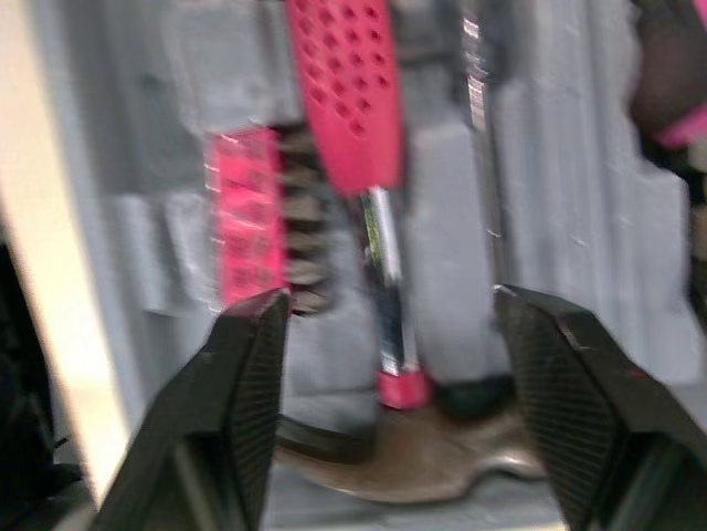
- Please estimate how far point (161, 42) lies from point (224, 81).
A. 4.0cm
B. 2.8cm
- B.
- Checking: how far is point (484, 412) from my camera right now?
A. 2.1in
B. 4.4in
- B.
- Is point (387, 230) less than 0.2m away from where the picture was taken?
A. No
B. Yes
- B.
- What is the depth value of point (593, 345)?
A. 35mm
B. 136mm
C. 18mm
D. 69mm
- D.
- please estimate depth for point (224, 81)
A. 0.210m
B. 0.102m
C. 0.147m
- B.
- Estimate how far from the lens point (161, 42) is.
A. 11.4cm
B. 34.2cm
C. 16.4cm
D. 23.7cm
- A.
